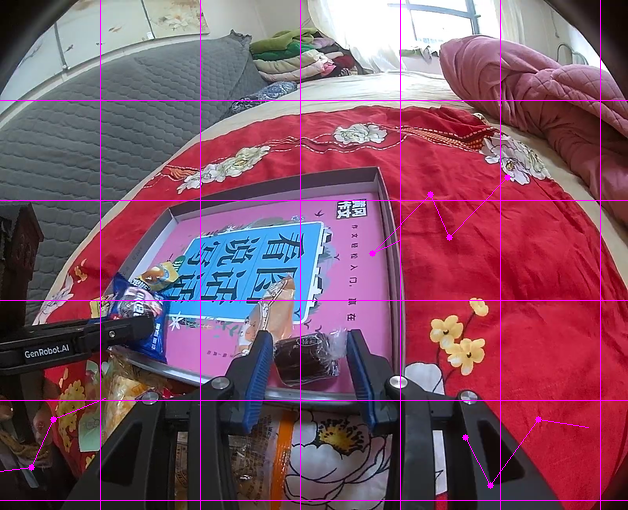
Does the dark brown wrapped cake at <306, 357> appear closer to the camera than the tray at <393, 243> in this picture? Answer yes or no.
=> yes
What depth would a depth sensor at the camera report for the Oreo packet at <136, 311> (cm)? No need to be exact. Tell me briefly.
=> Close to 16 centimeters.
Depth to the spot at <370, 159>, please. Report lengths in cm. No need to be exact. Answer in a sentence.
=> It's about 29 centimeters away.
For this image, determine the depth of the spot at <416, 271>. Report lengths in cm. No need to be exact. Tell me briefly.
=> Approximately 17 centimeters.
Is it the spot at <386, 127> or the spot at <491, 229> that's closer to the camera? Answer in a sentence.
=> Pretty sure it's the spot at <491, 229>.
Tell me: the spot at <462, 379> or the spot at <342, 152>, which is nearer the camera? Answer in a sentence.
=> I'd say the spot at <462, 379>.
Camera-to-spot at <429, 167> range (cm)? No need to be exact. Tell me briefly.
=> 25 centimeters.
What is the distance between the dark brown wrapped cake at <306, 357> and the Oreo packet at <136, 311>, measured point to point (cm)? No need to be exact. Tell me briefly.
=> Looks like 15 centimeters.
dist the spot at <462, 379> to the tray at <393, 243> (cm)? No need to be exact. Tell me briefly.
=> Best guess: 10 centimeters.
